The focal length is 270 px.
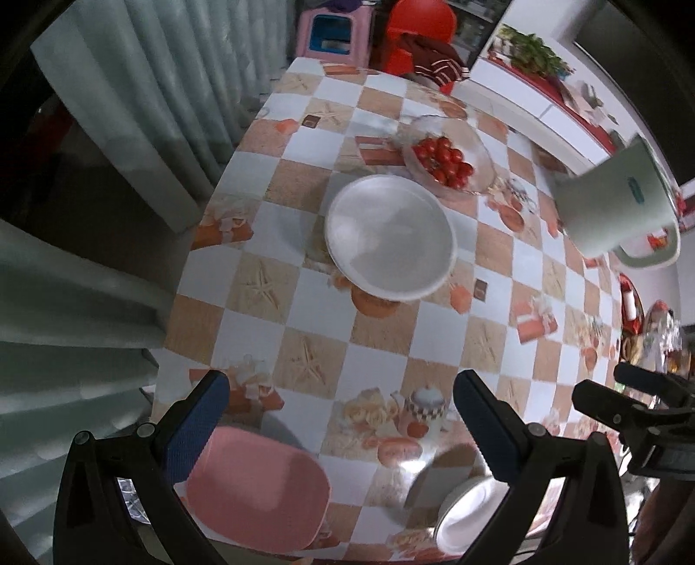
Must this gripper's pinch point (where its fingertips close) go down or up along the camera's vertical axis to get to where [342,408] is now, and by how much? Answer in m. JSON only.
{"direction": "down", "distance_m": 0.074}

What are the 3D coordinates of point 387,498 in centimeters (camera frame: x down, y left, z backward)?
(22.3, -5.1, -23.0)

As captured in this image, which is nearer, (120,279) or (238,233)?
(238,233)

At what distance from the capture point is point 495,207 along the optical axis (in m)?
0.30

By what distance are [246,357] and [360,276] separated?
13.1 centimetres

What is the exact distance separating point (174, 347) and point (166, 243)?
2.443 feet

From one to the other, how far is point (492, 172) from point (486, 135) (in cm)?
12.9

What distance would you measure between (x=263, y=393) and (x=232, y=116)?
827 mm

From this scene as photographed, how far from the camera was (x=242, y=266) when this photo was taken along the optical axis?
0.25 m

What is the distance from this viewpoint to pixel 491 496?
0.22 metres

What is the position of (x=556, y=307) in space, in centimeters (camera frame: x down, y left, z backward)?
(1.6, -30.6, -28.9)

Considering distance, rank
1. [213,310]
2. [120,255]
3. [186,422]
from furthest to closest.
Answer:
[120,255] → [213,310] → [186,422]

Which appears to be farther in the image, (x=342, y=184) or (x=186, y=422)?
(x=342, y=184)

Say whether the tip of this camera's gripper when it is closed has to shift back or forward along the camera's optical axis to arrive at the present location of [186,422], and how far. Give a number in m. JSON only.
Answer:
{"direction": "back", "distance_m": 0.064}

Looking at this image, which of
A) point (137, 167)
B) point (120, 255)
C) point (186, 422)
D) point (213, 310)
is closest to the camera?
point (186, 422)

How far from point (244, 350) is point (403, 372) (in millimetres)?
157

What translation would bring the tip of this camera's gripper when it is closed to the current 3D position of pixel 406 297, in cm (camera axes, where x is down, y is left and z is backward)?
(-3.4, -5.5, -8.7)

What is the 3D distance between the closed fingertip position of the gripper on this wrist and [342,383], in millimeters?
126

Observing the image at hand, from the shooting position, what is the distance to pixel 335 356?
25.0cm

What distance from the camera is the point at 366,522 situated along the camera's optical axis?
0.730ft

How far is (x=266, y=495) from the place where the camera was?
0.21 metres

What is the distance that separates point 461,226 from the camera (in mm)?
287

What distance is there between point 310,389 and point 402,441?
11.2 centimetres

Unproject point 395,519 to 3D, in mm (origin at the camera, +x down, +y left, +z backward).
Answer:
(260, -64, -227)

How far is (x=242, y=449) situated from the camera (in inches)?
8.39

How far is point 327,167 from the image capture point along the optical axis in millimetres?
278

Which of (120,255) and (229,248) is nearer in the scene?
(229,248)
